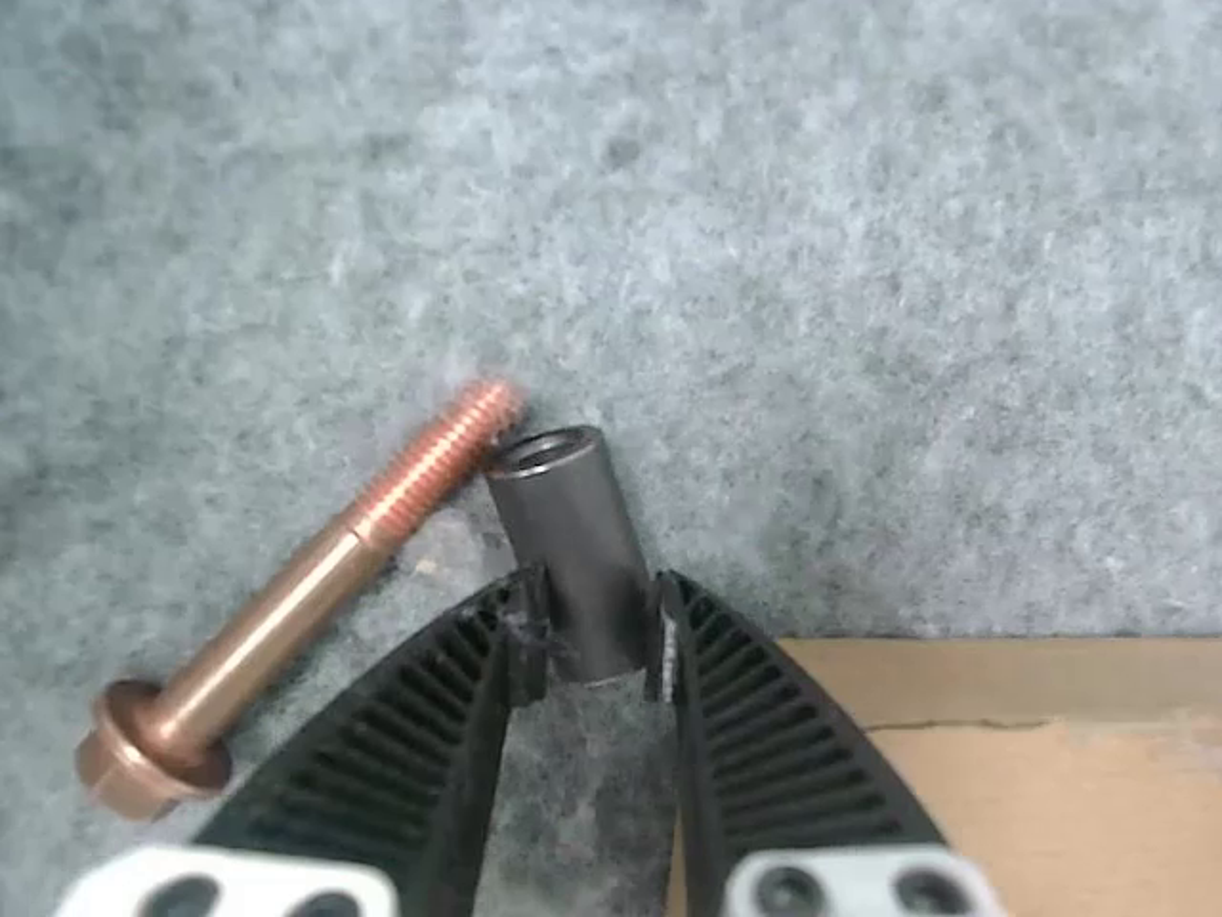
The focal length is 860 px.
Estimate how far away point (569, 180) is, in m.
0.135
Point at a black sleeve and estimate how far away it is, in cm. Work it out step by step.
Location: (569, 547)
Endpoints: (536, 435), (620, 675)
Size in pixels = √((620 − 536)² + (675 − 435)²) = 254 px
Real size ≈ 3.7 cm
Depth = focal length × real size / size in pixels = 860 × 3.7 / 254 = 12.5 cm
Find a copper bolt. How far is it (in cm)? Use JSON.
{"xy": [308, 600], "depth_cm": 12.0}
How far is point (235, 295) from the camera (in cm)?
12.0
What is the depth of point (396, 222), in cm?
12.7
